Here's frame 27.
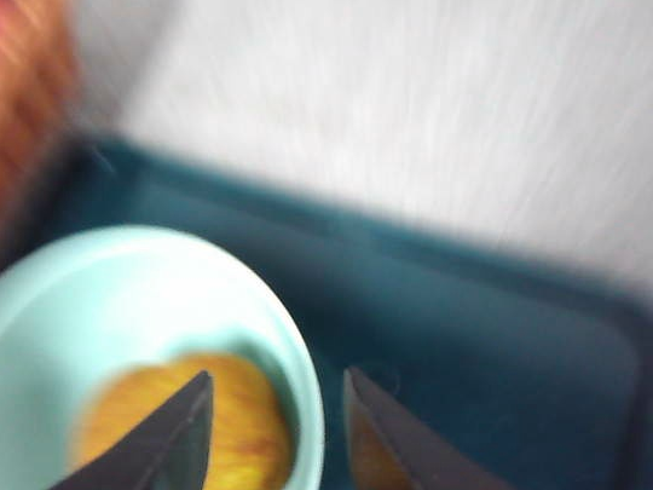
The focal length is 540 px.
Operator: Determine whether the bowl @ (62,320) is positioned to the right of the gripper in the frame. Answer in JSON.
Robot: {"result": false}
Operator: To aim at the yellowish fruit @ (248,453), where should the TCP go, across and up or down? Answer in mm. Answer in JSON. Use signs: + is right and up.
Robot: {"right_mm": -9, "up_mm": -41}
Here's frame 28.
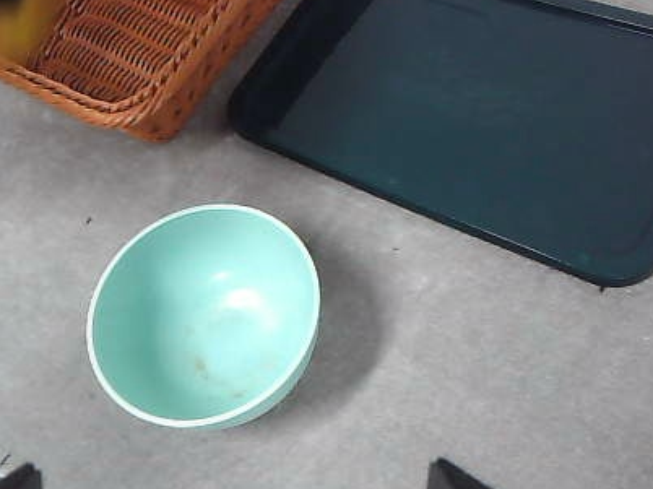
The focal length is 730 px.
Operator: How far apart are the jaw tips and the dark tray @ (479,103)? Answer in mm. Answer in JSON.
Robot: {"result_mm": 363}
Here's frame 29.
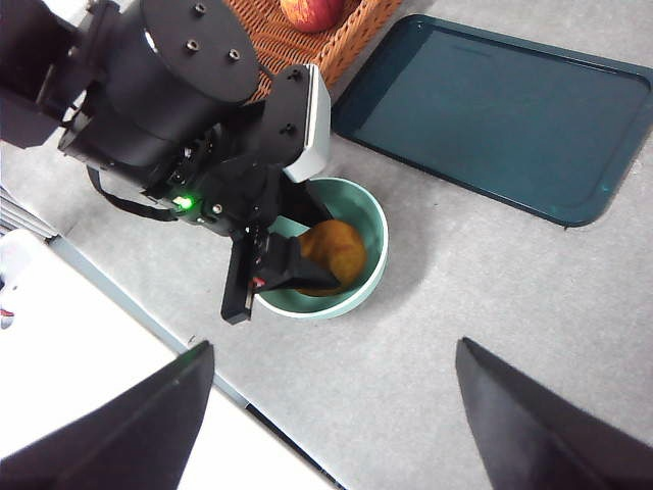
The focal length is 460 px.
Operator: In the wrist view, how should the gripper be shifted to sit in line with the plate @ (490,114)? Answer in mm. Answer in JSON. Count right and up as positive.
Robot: {"right_mm": 141, "up_mm": 30}
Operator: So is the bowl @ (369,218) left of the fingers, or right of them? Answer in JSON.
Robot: {"result": "right"}
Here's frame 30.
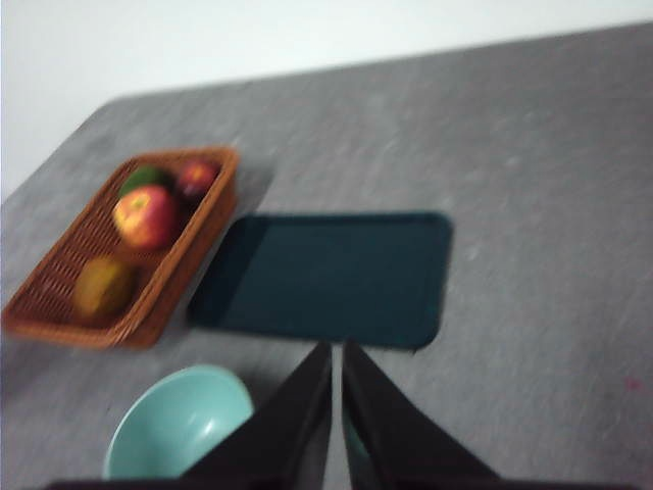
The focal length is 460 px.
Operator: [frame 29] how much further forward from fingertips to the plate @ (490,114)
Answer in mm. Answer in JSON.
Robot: {"result_mm": 330}
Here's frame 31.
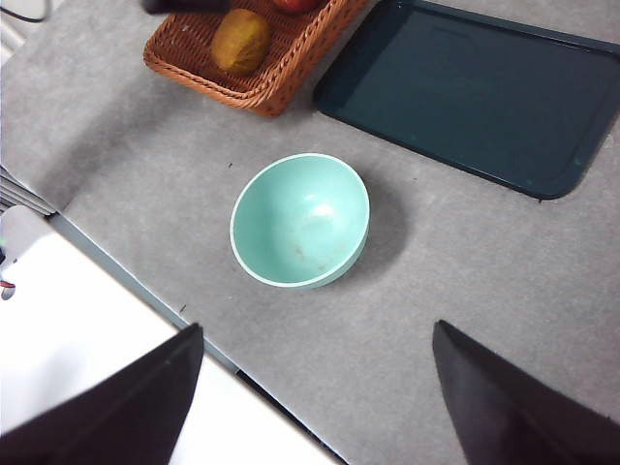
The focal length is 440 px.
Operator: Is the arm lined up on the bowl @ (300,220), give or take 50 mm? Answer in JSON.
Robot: {"result": false}
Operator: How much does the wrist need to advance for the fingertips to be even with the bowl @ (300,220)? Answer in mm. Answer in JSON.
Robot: {"result_mm": 288}
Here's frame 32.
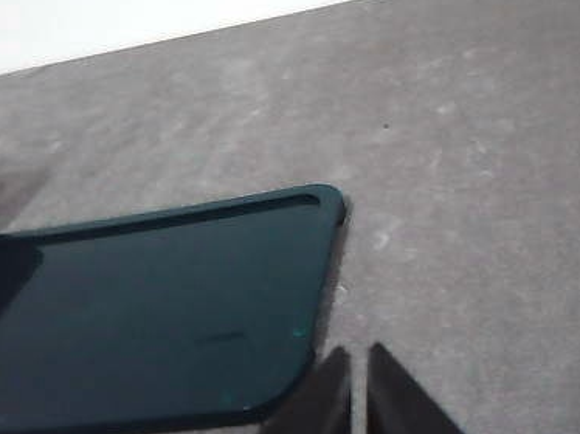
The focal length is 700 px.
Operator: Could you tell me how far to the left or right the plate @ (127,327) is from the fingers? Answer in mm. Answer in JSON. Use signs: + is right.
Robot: {"right_mm": -113}
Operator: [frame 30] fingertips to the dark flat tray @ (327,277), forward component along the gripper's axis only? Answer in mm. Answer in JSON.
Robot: {"result_mm": 322}
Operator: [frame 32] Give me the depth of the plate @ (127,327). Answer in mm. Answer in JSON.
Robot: {"result_mm": 345}
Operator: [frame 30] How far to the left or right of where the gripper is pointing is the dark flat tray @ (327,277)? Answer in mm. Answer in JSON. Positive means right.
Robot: {"right_mm": -7}
